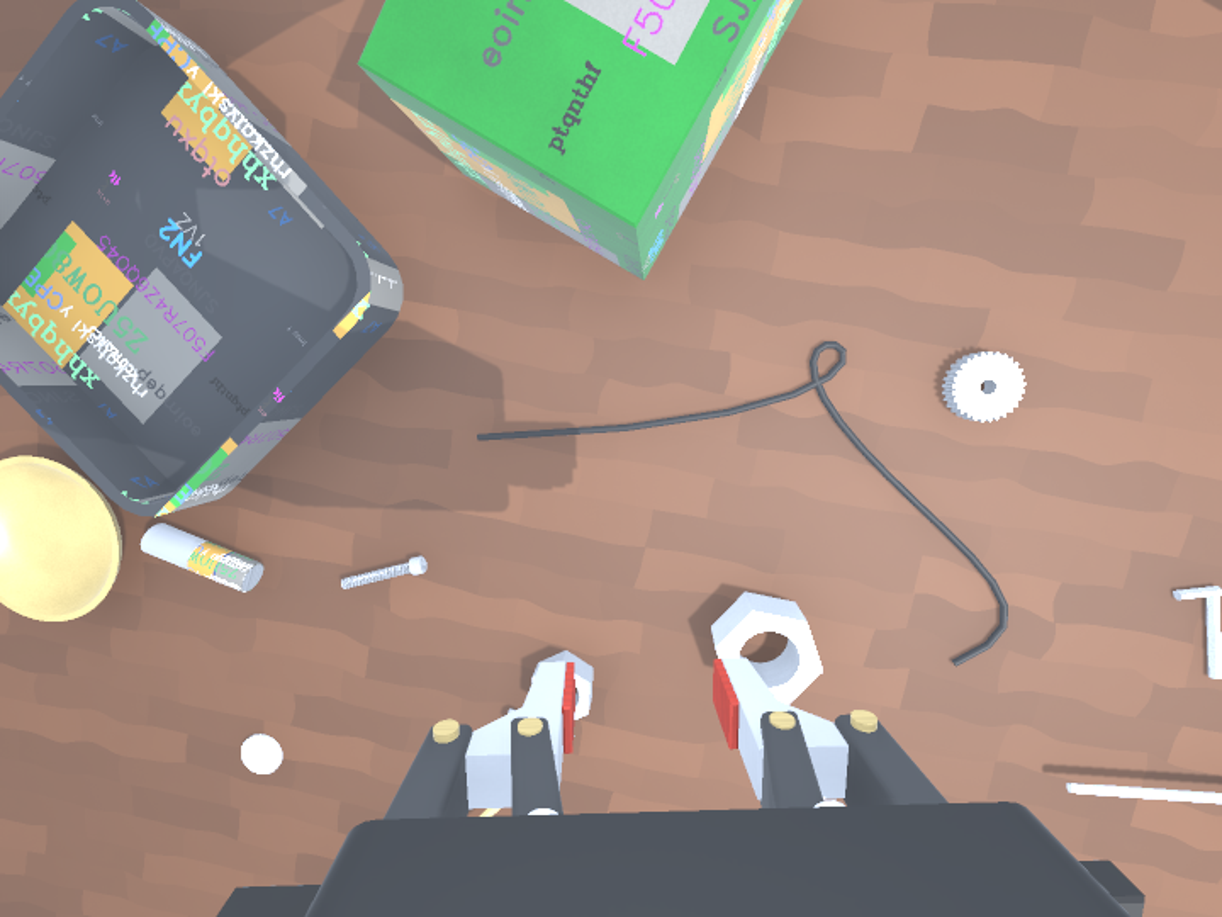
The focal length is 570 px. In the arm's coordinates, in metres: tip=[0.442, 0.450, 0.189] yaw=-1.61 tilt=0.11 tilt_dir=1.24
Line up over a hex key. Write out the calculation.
Hex key: pixel (1212, 625)
Spot straight below the gripper: (651, 536)
Error right in the image ~ 0.228 m
Error up in the image ~ -0.033 m
Image right, in the arm's axes = (cos(yaw), sin(yaw)) = (cos(-1.61), sin(-1.61)) = (-0.039, -0.999)
Image up, in the arm's axes = (-sin(yaw), cos(yaw)) = (0.999, -0.039)
Move = error right * image right + error up * image up = 0.228 * (-0.039, -0.999) + (-0.033) * (0.999, -0.039) = (-0.042, -0.226) m
Goal = tip + move = (0.442, 0.450) + (-0.042, -0.226) = (0.400, 0.224) m
Distance to move = sqrt((-0.042)**2 + (-0.226)**2) = 0.230 m
Lined up to begin with (within 0.02 m)? 0.230 >= 0.02, so no
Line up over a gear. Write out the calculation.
Gear: pixel (993, 393)
Spot straight below the gripper: (651, 536)
Error right in the image ~ 0.134 m
Error up in the image ~ 0.062 m
Image right, in the arm's axes = (cos(yaw), sin(yaw)) = (cos(-1.61), sin(-1.61)) = (-0.039, -0.999)
Image up, in the arm's axes = (-sin(yaw), cos(yaw)) = (0.999, -0.039)
Move = error right * image right + error up * image up = 0.134 * (-0.039, -0.999) + 0.062 * (0.999, -0.039) = (0.057, -0.136) m
Goal = tip + move = (0.442, 0.450) + (0.057, -0.136) = (0.499, 0.314) m
Distance to move = sqrt(0.057**2 + (-0.136)**2) = 0.147 m
Lined up to begin with (within 0.02 m)? 0.147 >= 0.02, so no
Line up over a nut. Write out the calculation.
Nut: pixel (771, 617)
Spot straight below the gripper: (651, 536)
Error right in the image ~ 0.049 m
Error up in the image ~ -0.027 m
Image right, in the arm's axes = (cos(yaw), sin(yaw)) = (cos(-1.61), sin(-1.61)) = (-0.039, -0.999)
Image up, in the arm's axes = (-sin(yaw), cos(yaw)) = (0.999, -0.039)
Move = error right * image right + error up * image up = 0.049 * (-0.039, -0.999) + (-0.027) * (0.999, -0.039) = (-0.029, -0.048) m
Goal = tip + move = (0.442, 0.450) + (-0.029, -0.048) = (0.413, 0.402) m
Distance to move = sqrt((-0.029)**2 + (-0.048)**2) = 0.056 m
Lined up to begin with (within 0.02 m)? 0.056 >= 0.02, so no
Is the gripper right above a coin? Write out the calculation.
Coin: pixel (262, 754)
Spot straight below the gripper: (651, 536)
Error right in the image ~ -0.191 m
Error up in the image ~ -0.113 m
Image right, in the arm's axes = (cos(yaw), sin(yaw)) = (cos(-1.61), sin(-1.61)) = (-0.039, -0.999)
Image up, in the arm's axes = (-sin(yaw), cos(yaw)) = (0.999, -0.039)
Move = error right * image right + error up * image up = -0.191 * (-0.039, -0.999) + (-0.113) * (0.999, -0.039) = (-0.105, 0.195) m
Goal = tip + move = (0.442, 0.450) + (-0.105, 0.195) = (0.337, 0.645) m
Distance to move = sqrt((-0.105)**2 + 0.195**2) = 0.221 m
Lined up (within 0.02 m)? 0.221 >= 0.02, so no
